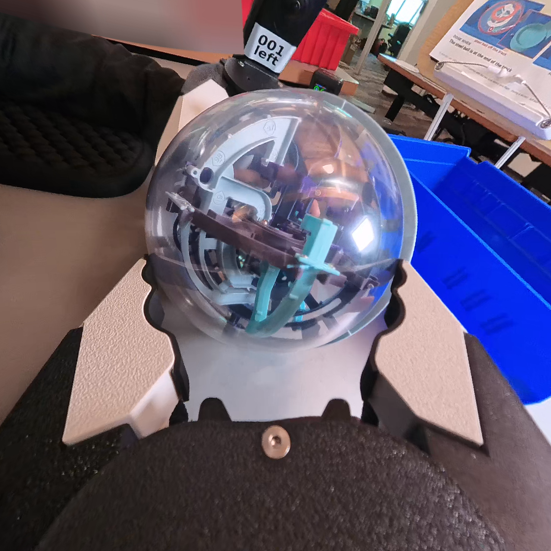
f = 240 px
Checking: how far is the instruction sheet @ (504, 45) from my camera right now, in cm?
The instruction sheet @ (504, 45) sits about 34.7 cm away.

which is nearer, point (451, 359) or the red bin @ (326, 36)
I'd say point (451, 359).

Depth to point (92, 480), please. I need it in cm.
About 4.8 cm.

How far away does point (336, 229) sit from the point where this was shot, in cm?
I'd say 11.0 cm.

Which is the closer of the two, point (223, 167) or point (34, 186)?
Point (223, 167) is the nearer one.

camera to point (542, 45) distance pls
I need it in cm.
Close to 32.2 cm.

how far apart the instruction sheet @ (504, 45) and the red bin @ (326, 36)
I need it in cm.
It comes to 47.2 cm.

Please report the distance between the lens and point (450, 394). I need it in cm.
Its depth is about 6.2 cm.

